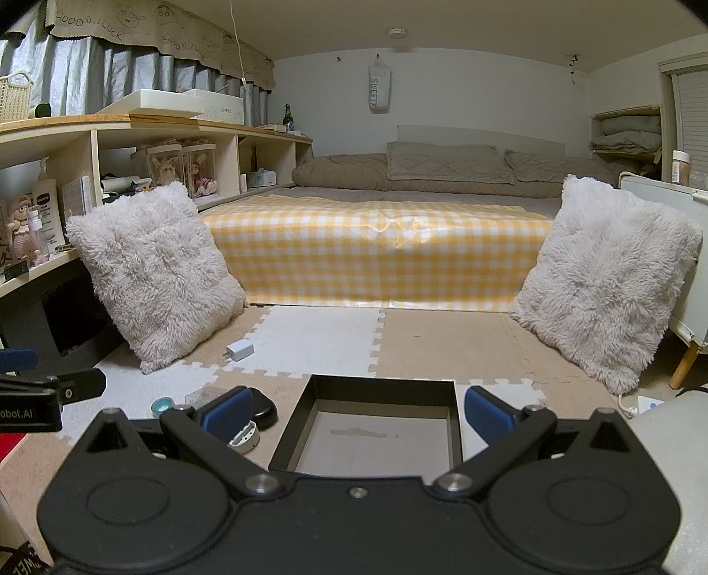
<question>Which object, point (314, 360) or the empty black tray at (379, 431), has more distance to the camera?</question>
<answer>point (314, 360)</answer>
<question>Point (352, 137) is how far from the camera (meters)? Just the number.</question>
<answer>1.970</answer>
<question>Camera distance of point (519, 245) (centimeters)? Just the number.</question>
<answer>68.2</answer>
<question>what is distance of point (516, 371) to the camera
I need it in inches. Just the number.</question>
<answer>21.5</answer>
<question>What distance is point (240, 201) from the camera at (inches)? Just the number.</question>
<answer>43.8</answer>
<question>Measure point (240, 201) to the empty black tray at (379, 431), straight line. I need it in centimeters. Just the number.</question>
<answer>100.0</answer>
